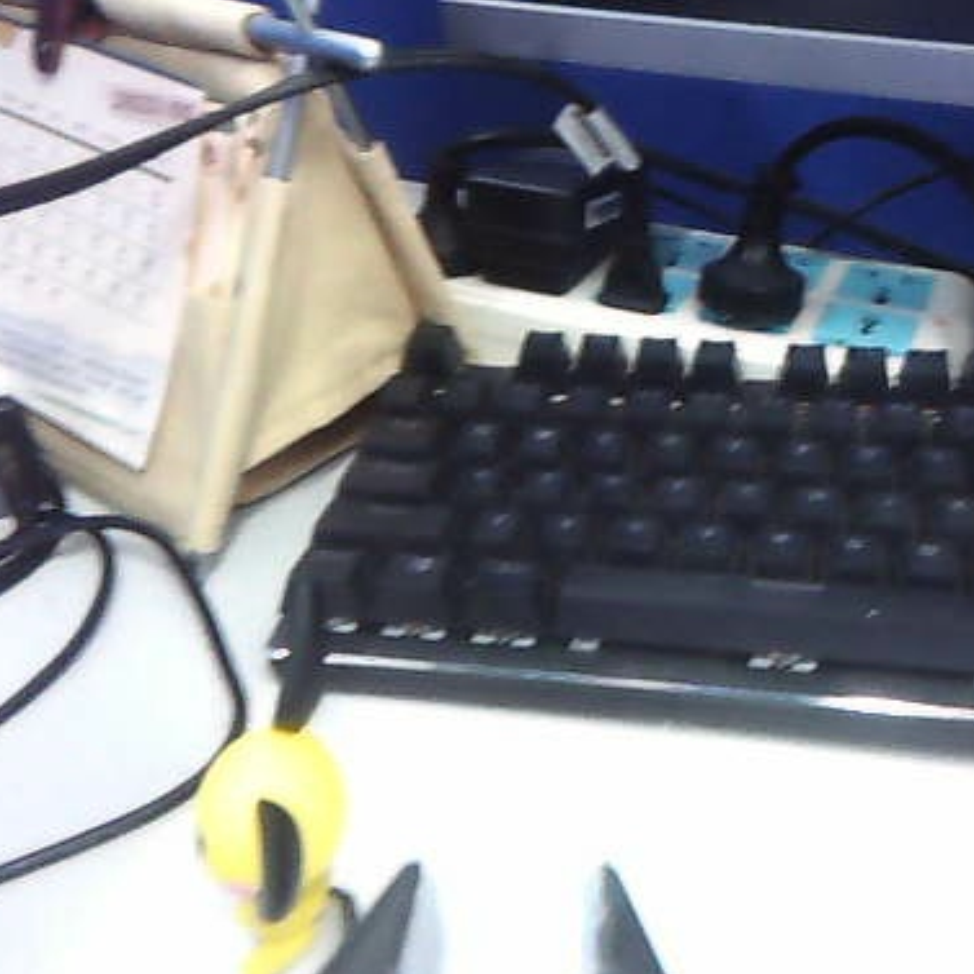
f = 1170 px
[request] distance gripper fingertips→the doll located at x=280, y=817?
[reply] 133 millimetres.
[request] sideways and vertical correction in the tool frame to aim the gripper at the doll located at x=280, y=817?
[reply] Left by 53 millimetres, down by 87 millimetres.
